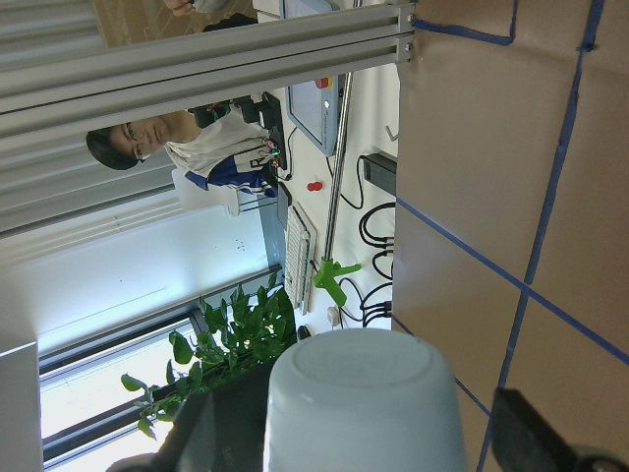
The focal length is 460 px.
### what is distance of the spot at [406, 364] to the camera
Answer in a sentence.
The camera sees the spot at [406, 364] at a depth of 13.2 centimeters.

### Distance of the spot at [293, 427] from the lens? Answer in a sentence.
The spot at [293, 427] has a depth from the camera of 12.4 centimeters.

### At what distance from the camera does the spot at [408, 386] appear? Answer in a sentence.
In camera coordinates, the spot at [408, 386] has a depth of 12.3 centimeters.

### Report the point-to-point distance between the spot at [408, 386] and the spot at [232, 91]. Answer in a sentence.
In the real scene, the spot at [408, 386] and the spot at [232, 91] are separated by 39.2 centimeters, point to point.

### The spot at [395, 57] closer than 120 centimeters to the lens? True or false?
True.

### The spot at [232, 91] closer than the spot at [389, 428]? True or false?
False.

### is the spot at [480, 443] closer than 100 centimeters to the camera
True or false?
True.

